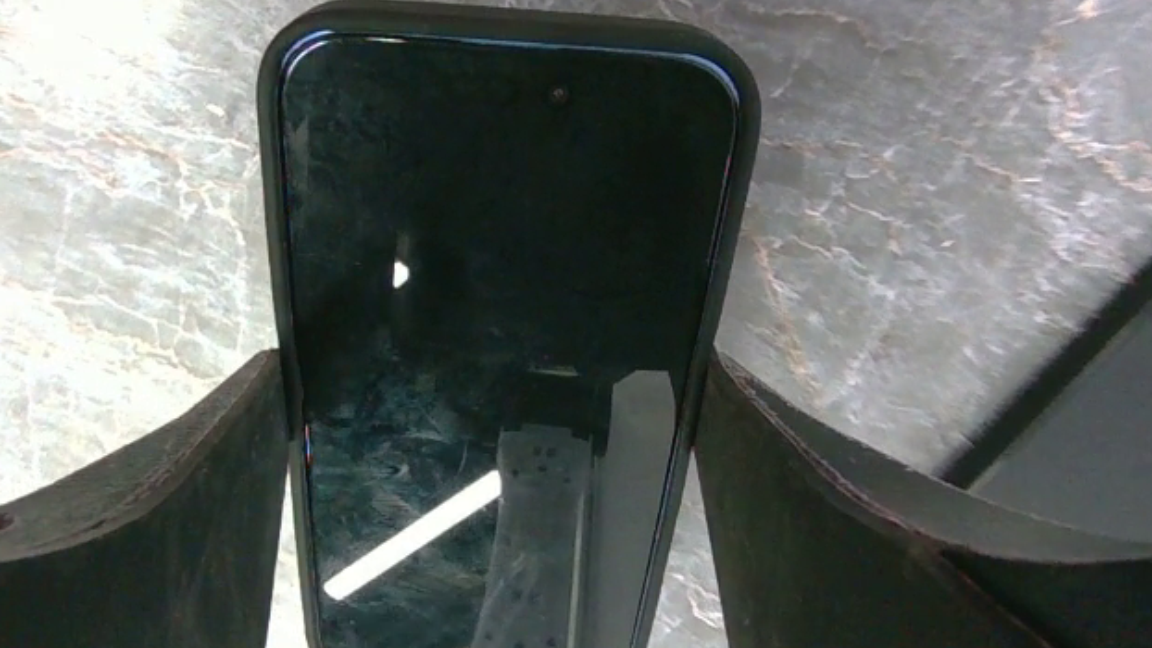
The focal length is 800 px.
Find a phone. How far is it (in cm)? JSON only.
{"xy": [510, 147], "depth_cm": 12.0}
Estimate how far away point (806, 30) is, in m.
0.15
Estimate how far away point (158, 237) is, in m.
0.17
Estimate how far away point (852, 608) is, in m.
0.08
